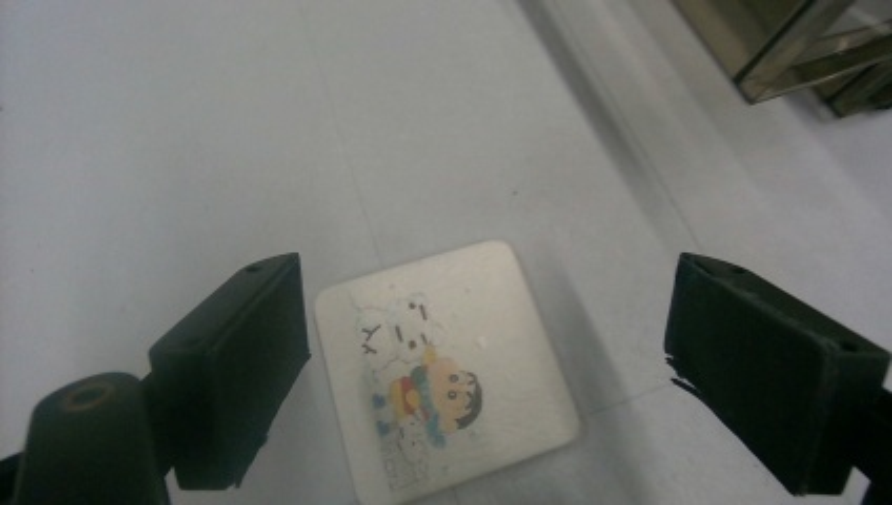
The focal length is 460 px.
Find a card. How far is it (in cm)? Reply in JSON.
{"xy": [453, 402], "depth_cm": 12.0}
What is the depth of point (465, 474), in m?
0.114
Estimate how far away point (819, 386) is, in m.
0.062
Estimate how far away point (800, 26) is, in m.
0.094
